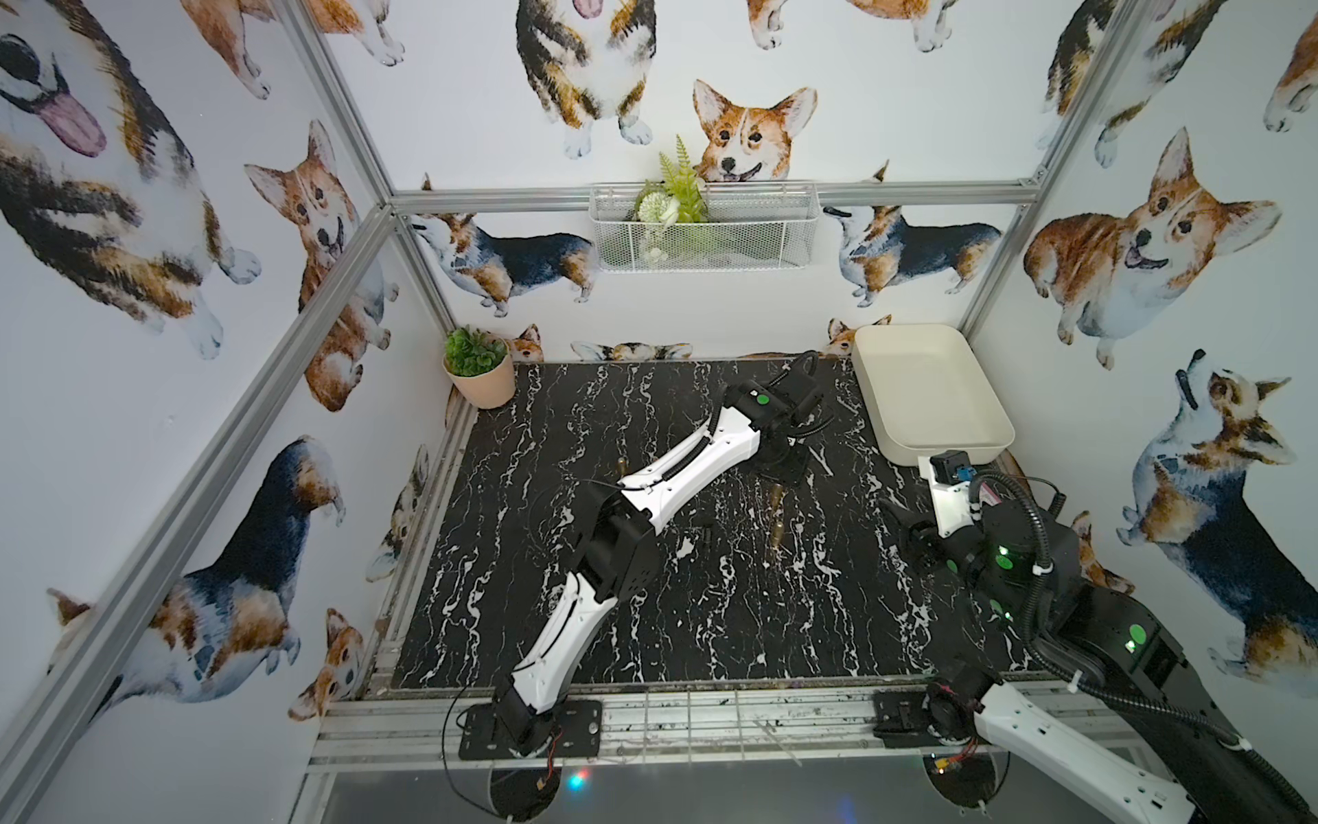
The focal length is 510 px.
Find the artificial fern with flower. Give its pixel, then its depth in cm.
(675, 199), 83.2 cm
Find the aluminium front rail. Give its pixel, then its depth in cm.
(819, 728), 75.7 cm
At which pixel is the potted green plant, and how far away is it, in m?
(479, 361), 1.055 m
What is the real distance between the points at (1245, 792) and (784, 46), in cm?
98.1
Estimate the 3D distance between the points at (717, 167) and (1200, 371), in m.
0.780
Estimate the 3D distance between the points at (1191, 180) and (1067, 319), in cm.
27.1
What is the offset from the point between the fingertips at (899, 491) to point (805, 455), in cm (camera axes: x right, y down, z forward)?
-9.6, -3.6, 12.2
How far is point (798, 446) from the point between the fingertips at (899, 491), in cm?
17.4
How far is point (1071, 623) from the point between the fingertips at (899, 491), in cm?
23.6
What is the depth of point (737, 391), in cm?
65.6
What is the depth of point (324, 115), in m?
0.799
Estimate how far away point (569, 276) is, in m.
1.095
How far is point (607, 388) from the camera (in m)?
1.196
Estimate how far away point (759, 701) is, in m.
0.786
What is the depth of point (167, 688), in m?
0.532
